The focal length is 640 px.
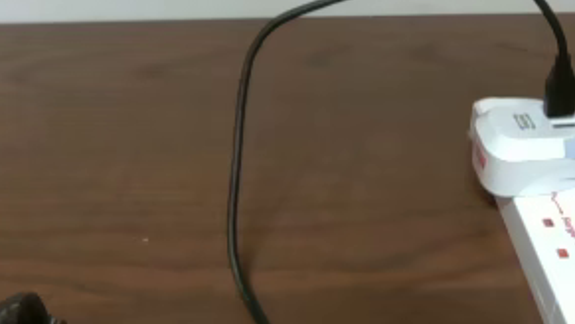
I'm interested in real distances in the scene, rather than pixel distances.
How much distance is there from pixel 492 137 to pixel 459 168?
2.29 inches

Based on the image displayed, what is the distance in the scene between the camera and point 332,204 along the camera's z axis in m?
0.375

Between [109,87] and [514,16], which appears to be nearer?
[109,87]

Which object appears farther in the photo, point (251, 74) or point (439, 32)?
point (439, 32)

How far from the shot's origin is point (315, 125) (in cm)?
44.4

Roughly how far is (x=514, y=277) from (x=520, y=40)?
0.280 m

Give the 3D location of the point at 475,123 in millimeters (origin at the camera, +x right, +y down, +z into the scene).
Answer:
(107, -22, 355)

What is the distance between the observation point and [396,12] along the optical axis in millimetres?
600

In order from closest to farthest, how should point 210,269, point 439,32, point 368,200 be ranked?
point 210,269
point 368,200
point 439,32

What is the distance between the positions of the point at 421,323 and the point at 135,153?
22.5cm

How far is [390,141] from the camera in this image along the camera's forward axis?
0.420m

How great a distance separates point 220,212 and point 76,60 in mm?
255

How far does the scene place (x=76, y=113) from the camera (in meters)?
0.482

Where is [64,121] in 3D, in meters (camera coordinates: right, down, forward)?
(-0.156, -0.030, 0.475)

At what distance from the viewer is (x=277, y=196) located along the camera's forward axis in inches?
15.13

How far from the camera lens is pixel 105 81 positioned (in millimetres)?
520

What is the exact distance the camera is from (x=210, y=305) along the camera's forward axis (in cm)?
32.1

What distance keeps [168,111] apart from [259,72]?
0.082 m

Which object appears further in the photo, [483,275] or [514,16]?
[514,16]

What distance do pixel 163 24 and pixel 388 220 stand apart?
341mm

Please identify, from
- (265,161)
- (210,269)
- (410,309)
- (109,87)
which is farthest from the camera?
(109,87)

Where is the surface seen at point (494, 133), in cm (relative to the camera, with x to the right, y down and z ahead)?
(11.2, -1.5, 33.5)

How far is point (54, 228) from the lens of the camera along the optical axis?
37.9 centimetres
